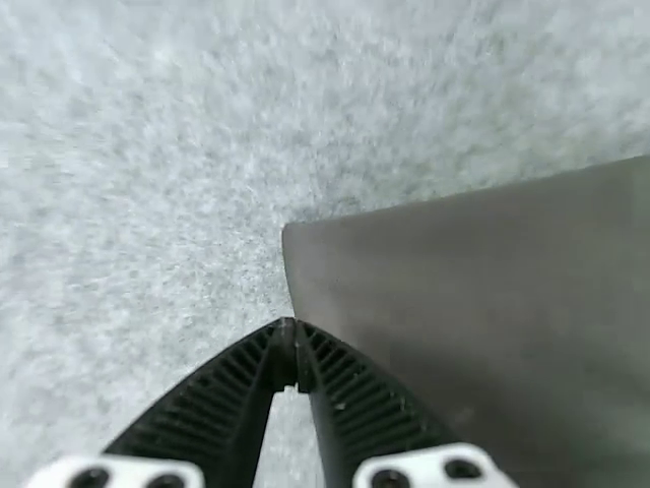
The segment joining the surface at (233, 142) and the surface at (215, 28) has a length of 4 centimetres.
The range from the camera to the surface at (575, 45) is 19 centimetres.
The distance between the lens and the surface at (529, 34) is 19 centimetres.
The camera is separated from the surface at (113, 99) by 18 centimetres.
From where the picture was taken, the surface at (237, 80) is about 18 centimetres away.
